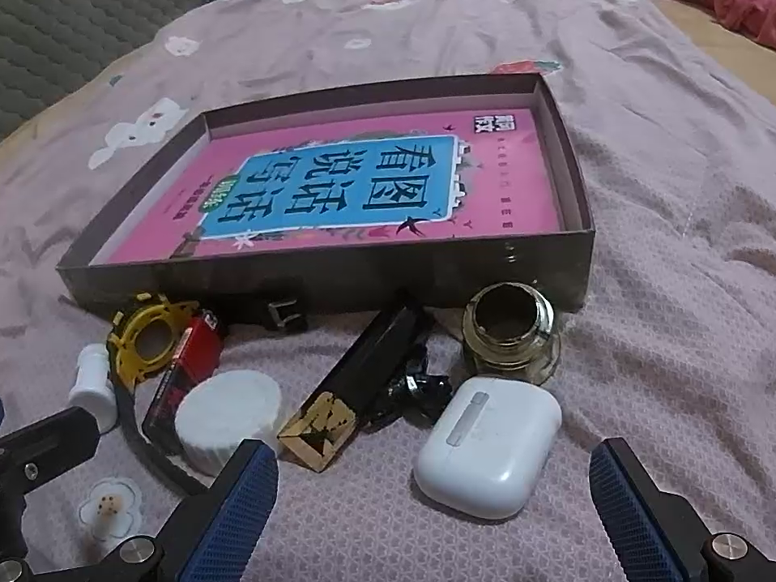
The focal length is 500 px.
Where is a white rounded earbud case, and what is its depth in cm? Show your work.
Location: (488, 444)
Edges: (436, 423), (542, 469)
Size in the image = sqrt((542 - 436)**2 + (469 - 423)**2) = 116 px
True size ~ 4.2 cm
Distance from the camera = focal length * true size / size in the image = 500 * 4.2 / 116 = 18.1 cm
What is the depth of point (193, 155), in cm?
38.3
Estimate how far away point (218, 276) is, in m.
0.229
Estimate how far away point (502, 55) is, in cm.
49.3
